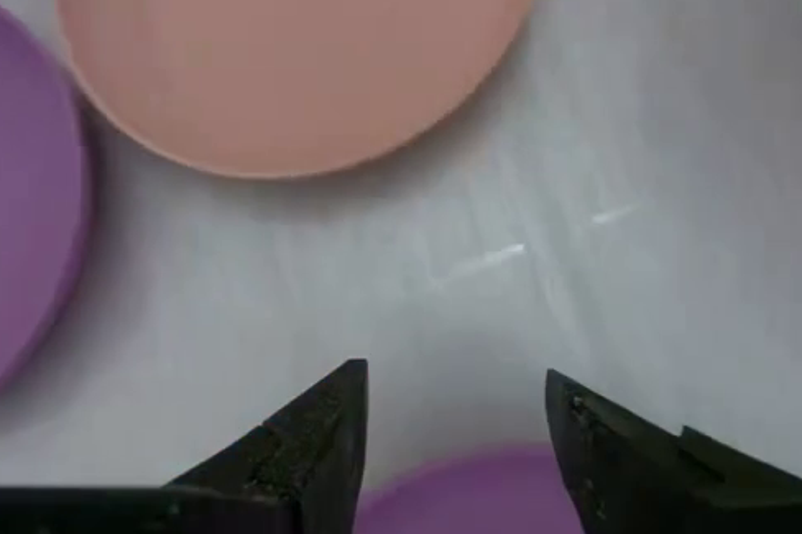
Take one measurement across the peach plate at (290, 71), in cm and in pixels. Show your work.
Real size ≈ 15.8 cm
Opposite edges: (82, 83), (479, 83)
Size in the image = 479 − 82 = 397 px
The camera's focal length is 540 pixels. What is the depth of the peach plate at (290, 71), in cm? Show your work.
Depth = focal length × real size ÷ size in the image = 540 × 15.8 ÷ 397 = 21.5 cm
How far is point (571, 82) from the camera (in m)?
0.212
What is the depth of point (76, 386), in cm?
21.7
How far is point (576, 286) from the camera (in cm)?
20.4
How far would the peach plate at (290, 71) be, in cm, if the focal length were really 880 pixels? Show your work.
Depth = focal length × real size ÷ size in the image = 880 × 15.8 ÷ 397 = 35.0 cm
